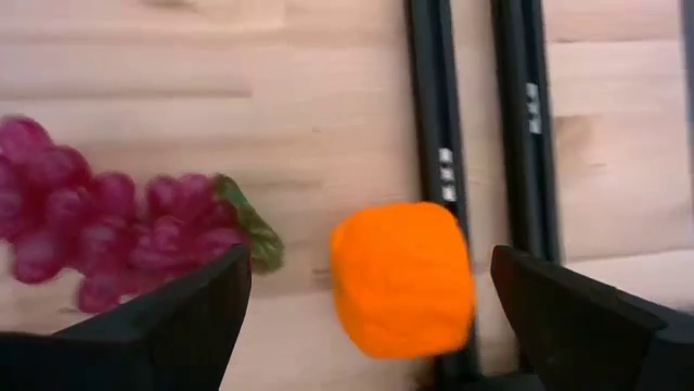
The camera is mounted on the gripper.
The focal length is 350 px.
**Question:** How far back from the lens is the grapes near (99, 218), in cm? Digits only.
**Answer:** 15.7

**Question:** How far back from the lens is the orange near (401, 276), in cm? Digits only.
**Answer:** 16.5

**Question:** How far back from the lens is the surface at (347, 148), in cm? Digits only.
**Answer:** 21.1

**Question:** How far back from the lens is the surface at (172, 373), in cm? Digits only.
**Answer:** 6.5

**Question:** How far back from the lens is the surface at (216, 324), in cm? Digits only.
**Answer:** 8.1

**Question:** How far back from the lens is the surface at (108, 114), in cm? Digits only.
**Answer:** 19.1

